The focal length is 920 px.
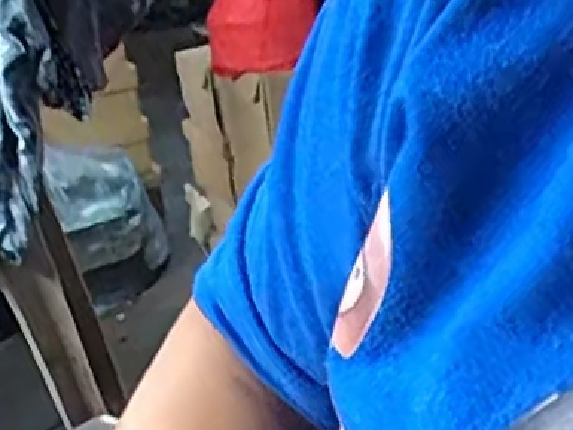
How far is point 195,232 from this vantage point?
1606 mm

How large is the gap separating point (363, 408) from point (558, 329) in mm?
49

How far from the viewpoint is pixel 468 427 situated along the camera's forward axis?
17.2 centimetres

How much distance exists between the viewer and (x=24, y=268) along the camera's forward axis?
1052 millimetres

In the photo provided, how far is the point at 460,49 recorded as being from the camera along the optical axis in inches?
7.78

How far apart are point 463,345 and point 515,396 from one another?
16 millimetres

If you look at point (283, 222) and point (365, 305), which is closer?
point (365, 305)

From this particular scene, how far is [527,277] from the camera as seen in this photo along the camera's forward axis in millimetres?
183

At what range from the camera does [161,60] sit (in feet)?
7.370

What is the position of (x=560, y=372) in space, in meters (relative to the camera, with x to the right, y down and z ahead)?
(0.050, 0.029, 0.170)

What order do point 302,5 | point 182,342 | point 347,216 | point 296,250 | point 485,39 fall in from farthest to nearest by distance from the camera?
point 302,5
point 182,342
point 296,250
point 347,216
point 485,39

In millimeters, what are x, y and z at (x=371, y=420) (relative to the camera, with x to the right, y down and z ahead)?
(18, 44, 197)

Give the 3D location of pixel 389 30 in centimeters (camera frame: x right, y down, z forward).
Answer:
(2.5, -4.5, 22.6)

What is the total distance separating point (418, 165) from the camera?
0.198 metres

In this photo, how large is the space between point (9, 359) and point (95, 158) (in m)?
0.422

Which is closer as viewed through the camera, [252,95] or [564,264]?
[564,264]

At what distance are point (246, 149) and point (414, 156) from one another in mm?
1020

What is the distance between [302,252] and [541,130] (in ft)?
0.386

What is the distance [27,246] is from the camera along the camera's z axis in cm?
104.4

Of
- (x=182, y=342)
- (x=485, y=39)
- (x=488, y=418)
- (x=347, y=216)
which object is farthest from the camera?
(x=182, y=342)

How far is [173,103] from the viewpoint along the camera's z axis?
2252mm

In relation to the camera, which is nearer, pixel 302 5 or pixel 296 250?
pixel 296 250

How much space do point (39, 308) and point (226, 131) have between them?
13.39 inches
